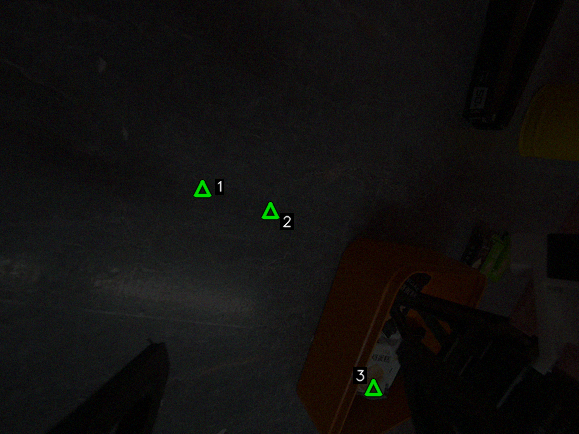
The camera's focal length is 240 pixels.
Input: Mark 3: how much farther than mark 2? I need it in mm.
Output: 101
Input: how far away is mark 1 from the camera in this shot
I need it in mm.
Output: 152
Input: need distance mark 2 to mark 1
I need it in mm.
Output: 52
